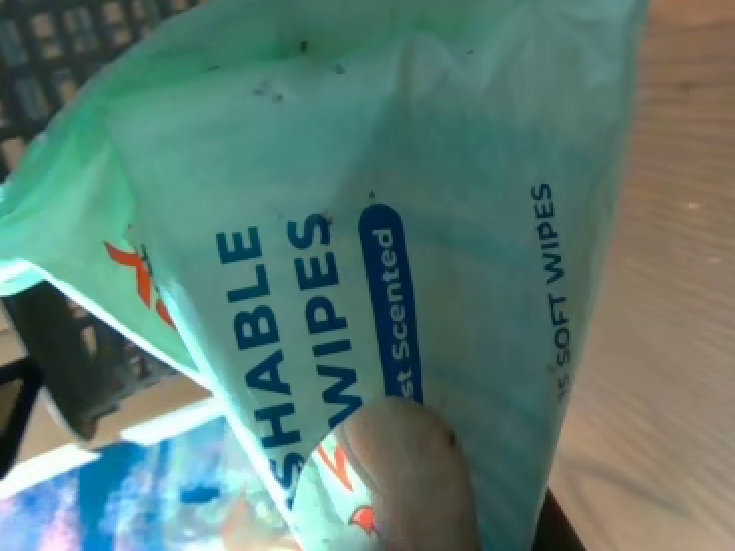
Please report the distance between the lens and the point at <27, 47>. -> 466mm
Tell me by how much the point at <227, 525> is farther from the camera than the point at <505, 229>. -> 1010mm
Please report how much more distance separates the camera from the point at <117, 45> than from the point at <407, 393>. -> 420mm
Estimate the real-world distance between the point at <505, 229> and the point at <117, 45>. -> 485mm
Along the viewing direction, how far away is the point at <339, 549>? -> 60mm
Roughly how far is the point at <407, 393> from the point at <27, 47> in the actual scene? -> 493mm
